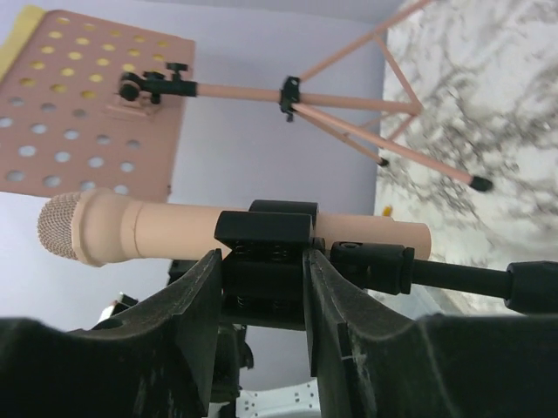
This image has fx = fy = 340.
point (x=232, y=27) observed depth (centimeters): 80.6
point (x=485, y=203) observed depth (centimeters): 46.6
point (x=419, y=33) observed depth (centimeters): 65.5
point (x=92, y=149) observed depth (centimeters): 48.9
